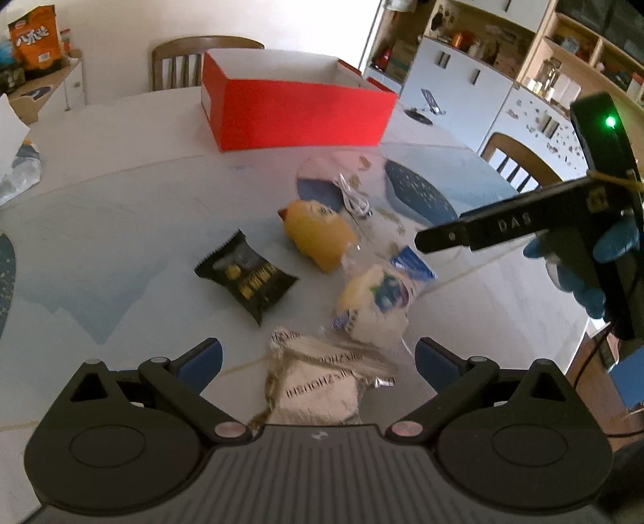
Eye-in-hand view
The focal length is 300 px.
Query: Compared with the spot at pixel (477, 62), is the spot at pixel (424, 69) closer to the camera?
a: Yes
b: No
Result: b
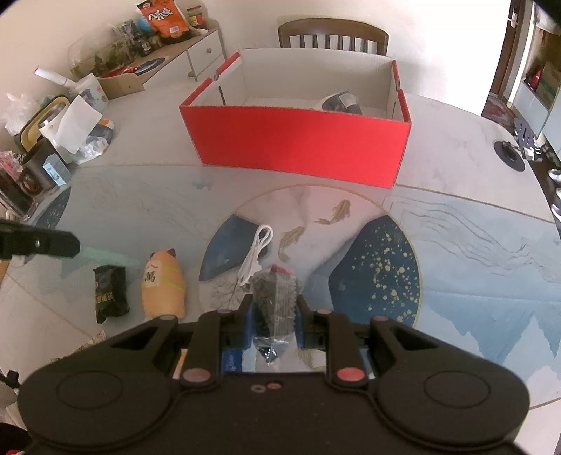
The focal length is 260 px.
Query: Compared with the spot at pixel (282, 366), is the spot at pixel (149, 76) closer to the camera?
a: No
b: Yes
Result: a
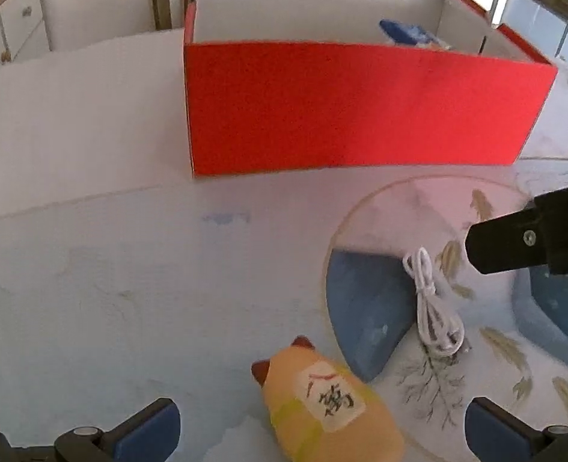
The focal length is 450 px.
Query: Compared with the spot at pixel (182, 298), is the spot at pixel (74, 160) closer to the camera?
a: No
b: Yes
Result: a
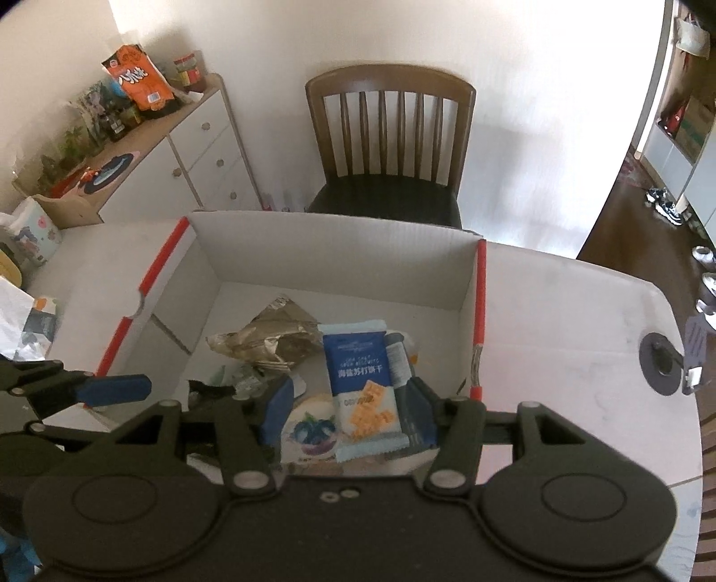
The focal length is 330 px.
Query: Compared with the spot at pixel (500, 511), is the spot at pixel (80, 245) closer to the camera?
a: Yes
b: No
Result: b
